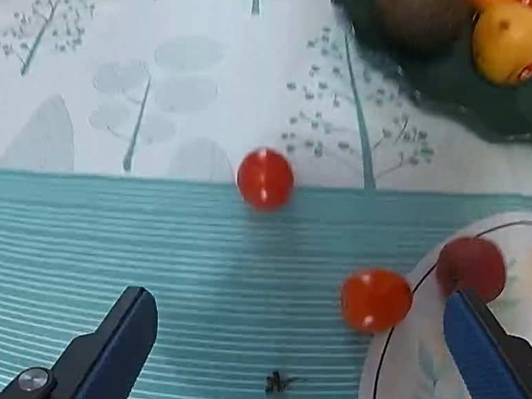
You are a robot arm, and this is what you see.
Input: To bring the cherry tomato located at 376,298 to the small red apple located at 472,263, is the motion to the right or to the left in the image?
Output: Right
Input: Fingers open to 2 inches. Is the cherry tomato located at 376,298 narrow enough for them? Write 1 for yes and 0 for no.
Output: 1
